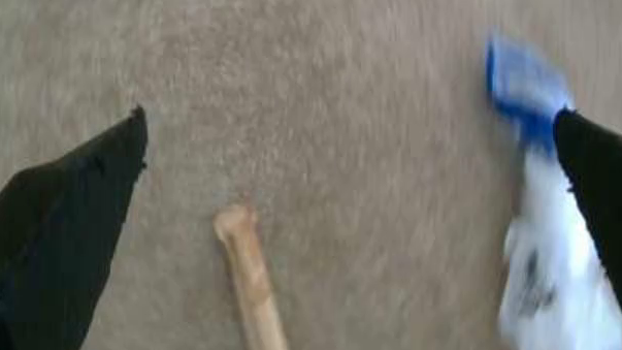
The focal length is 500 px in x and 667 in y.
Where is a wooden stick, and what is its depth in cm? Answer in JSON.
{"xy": [265, 327], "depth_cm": 28.2}
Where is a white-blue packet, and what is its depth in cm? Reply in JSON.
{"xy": [551, 277], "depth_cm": 29.4}
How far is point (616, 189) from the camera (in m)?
0.102
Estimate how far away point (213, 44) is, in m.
0.348
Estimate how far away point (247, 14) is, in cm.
36.6
